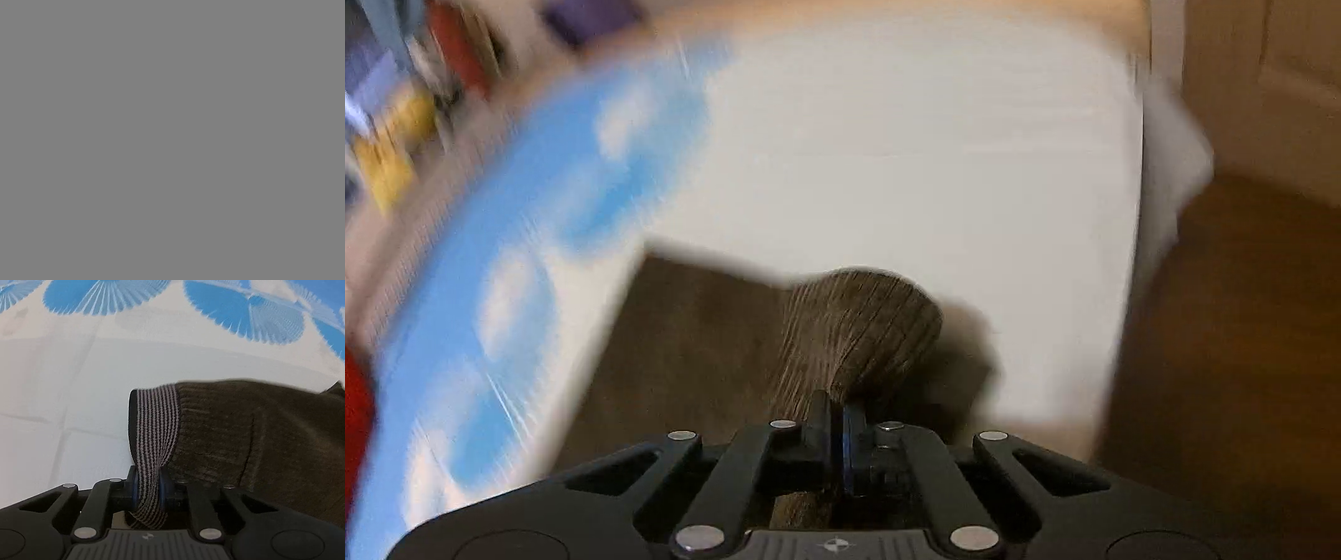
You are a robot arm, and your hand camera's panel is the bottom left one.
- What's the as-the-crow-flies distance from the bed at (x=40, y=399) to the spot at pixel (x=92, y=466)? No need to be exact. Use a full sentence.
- The real-world distance between the bed at (x=40, y=399) and the spot at pixel (x=92, y=466) is approximately 12 centimeters.
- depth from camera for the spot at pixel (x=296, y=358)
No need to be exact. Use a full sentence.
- From the lens, the spot at pixel (x=296, y=358) is about 32 centimeters away.
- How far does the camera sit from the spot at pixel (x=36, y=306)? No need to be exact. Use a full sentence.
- The spot at pixel (x=36, y=306) is at a depth of 32 centimeters.
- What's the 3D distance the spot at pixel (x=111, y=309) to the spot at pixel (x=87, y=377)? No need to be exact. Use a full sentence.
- The straight-line distance between the spot at pixel (x=111, y=309) and the spot at pixel (x=87, y=377) is 15 centimeters.
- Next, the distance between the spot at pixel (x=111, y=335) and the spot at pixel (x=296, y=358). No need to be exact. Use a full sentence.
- The Euclidean distance from the spot at pixel (x=111, y=335) to the spot at pixel (x=296, y=358) measures 31 centimeters.
